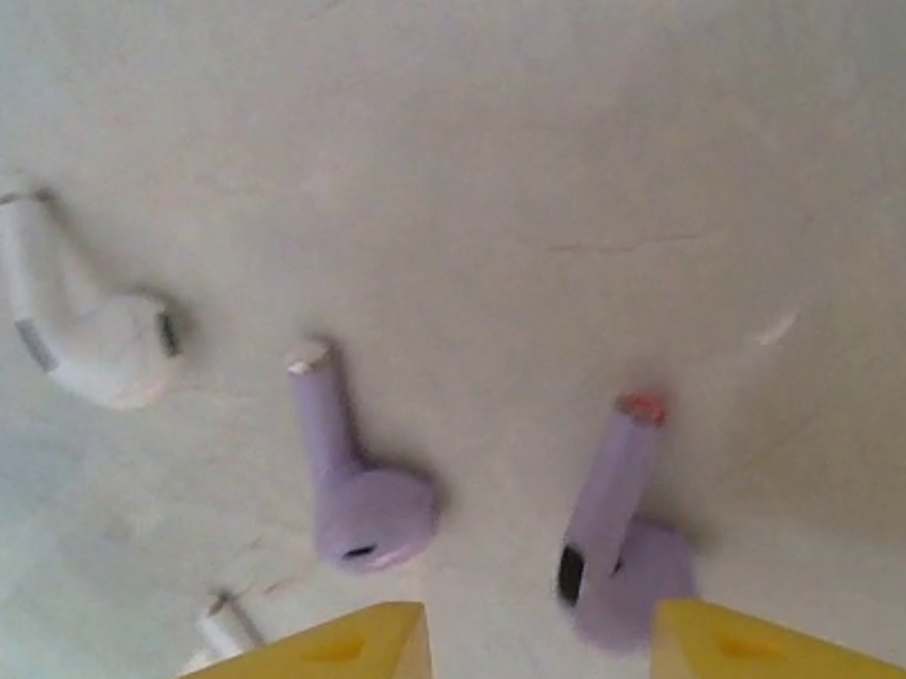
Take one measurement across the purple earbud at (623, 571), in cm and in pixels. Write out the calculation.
Physical size ≈ 2.3 cm
Endpoints: (601, 446), (637, 645)
Apparent size = √((637 - 601)² + (645 - 446)²) = 202 px
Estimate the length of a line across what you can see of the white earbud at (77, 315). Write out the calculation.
Physical size ≈ 2.8 cm
Endpoints: (1, 249), (162, 389)
Apparent size = √((162 - 1)² + (389 - 249)²) = 213 px
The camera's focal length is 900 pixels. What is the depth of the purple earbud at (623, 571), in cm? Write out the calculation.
Depth = focal length × physical size / apparent size = 900 × 2.3 / 202 = 10.2 cm
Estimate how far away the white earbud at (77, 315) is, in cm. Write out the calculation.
Depth = focal length × physical size / apparent size = 900 × 2.8 / 213 = 11.8 cm
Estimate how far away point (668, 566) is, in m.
0.10
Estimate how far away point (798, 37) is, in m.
0.07
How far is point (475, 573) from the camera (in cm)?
12.7
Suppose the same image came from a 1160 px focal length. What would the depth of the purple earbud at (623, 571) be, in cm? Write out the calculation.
Depth = focal length × physical size / apparent size = 1160 × 2.3 / 202 = 13.2 cm
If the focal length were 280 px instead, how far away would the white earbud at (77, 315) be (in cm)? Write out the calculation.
Depth = focal length × physical size / apparent size = 280 × 2.8 / 213 = 3.7 cm
